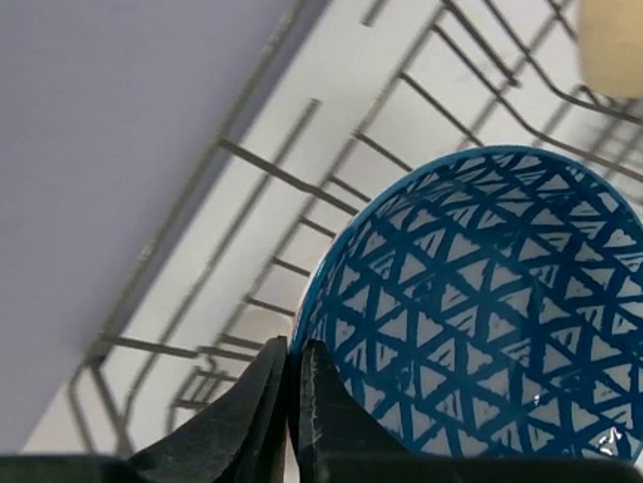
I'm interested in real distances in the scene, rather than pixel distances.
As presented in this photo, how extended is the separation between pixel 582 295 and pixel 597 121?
0.262 metres

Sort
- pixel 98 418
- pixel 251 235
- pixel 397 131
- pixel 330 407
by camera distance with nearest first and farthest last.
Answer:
pixel 330 407, pixel 397 131, pixel 251 235, pixel 98 418

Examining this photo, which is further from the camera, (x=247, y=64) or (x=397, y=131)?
(x=247, y=64)

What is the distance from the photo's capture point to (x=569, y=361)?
7.67 inches

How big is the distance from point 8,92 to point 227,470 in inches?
24.25

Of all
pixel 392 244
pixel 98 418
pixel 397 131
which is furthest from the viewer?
pixel 98 418

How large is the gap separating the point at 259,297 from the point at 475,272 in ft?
1.338

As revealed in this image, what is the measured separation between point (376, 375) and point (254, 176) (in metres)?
0.497

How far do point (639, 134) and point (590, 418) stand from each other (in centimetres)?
26.3

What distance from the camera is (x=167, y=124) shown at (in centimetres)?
68.2

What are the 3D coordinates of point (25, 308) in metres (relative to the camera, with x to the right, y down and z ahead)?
(-0.356, 0.080, 0.693)

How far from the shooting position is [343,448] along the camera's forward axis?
7.8cm

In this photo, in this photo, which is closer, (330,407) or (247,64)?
(330,407)

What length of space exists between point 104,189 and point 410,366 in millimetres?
571

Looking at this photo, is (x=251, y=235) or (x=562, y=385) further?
(x=251, y=235)

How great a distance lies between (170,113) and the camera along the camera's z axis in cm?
67.8

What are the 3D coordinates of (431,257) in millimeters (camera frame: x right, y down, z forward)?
(35, 5, 188)

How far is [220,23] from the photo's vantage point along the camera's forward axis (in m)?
0.664

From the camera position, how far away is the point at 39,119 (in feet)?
1.983

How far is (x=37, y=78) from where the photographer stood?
58.6 centimetres

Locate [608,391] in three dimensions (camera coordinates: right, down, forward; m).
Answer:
(0.093, 0.049, 0.187)

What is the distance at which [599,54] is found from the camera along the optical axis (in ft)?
1.056

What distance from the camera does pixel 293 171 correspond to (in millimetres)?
615
